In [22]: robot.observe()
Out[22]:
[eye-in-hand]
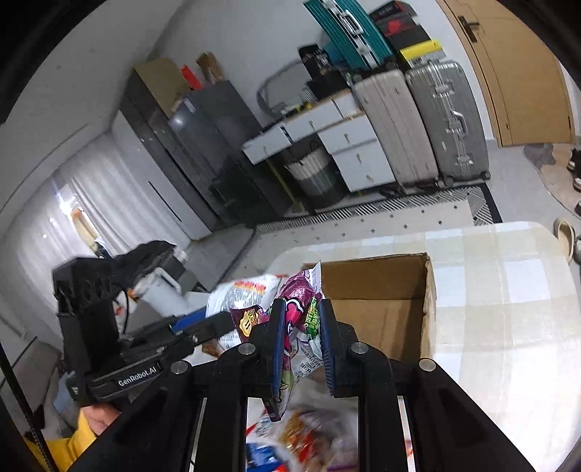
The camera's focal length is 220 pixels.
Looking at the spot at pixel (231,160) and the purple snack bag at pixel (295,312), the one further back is the spot at pixel (231,160).
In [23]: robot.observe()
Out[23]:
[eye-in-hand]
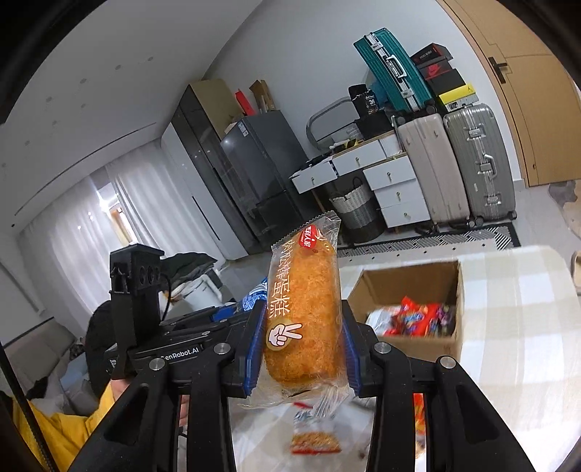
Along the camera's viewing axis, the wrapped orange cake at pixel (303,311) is 0.1 metres out.
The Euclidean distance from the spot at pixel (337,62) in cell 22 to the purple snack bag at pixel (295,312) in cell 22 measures 1.6 metres.
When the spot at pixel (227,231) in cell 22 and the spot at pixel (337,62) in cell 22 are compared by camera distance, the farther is the spot at pixel (227,231) in cell 22.
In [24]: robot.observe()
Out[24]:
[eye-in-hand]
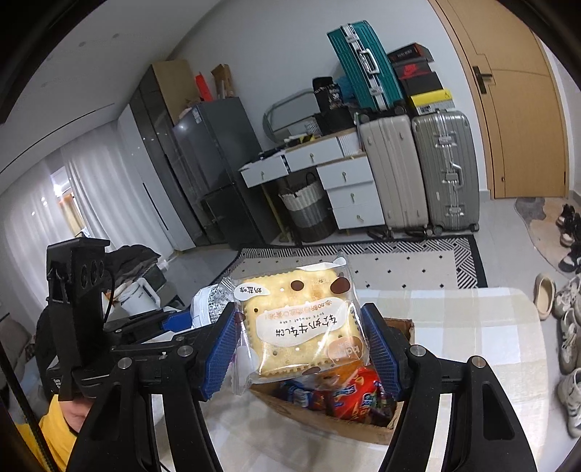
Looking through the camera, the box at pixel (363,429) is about 0.2 metres away.
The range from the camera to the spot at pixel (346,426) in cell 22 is 0.2 metres.
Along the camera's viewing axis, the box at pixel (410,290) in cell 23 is 0.4 metres out.
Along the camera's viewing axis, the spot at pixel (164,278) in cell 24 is 1.7 metres out.
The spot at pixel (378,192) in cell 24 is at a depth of 1.4 metres.
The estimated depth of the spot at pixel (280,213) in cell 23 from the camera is 2.4 metres.
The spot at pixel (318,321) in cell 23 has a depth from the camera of 0.1 metres.
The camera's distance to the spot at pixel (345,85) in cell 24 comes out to 1.2 metres.
